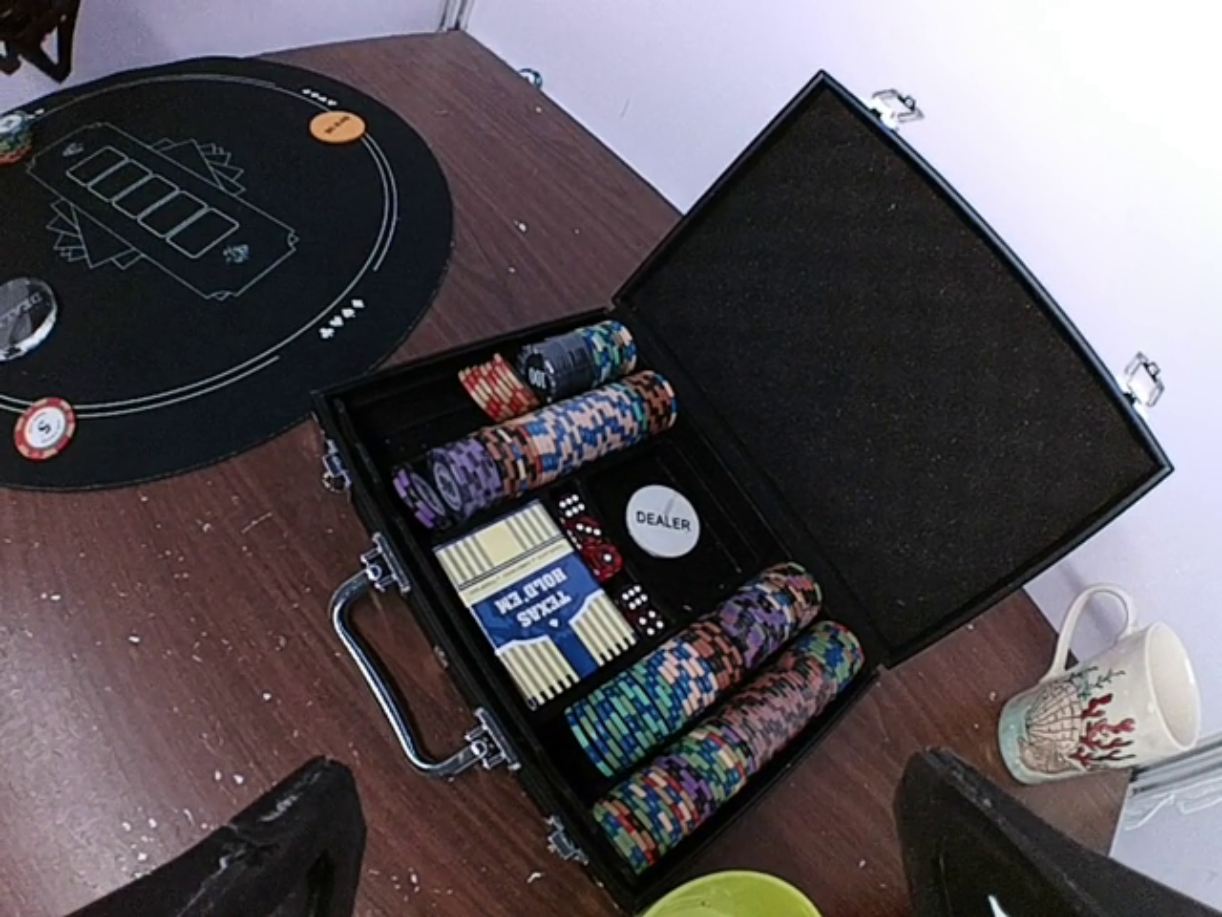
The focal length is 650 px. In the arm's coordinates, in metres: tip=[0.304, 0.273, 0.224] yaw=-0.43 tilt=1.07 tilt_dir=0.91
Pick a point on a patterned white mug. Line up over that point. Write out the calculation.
Patterned white mug: at (1121, 707)
Spot straight below the gripper: (453, 829)
Offset right in the picture ≈ 0.382 m
Offset up in the picture ≈ 0.030 m
Picture right, in the arm's axes = (cos(yaw), sin(yaw)) = (cos(-0.43), sin(-0.43)) = (0.909, -0.417)
Picture up, in the arm's axes = (-sin(yaw), cos(yaw)) = (0.417, 0.909)
Move = offset right × picture right + offset up × picture up = 0.382 × (0.909, -0.417) + 0.030 × (0.417, 0.909) = (0.360, -0.132) m
New position = tip + move = (0.304, 0.273) + (0.360, -0.132) = (0.664, 0.141) m
Distance to move = √(0.360² + (-0.132)²) = 0.383 m
Lined up already (within 0.02 m)? 0.383 ≥ 0.02, so no
